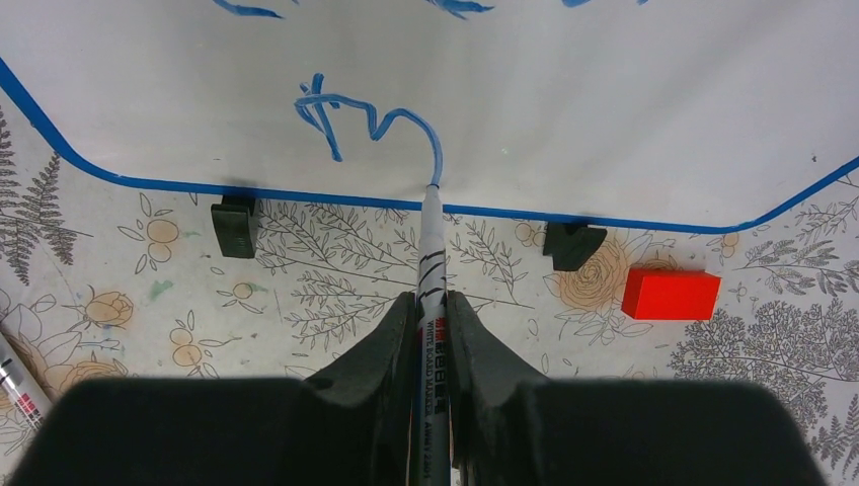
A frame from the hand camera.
The true width of the red block is 29 mm.
The estimated length of the red block is 54 mm.
In the depth comparison of the marker and the red block, the closer one is the marker.
The red block at [671, 292] and the marker at [430, 254] sit about 158 mm from each other.
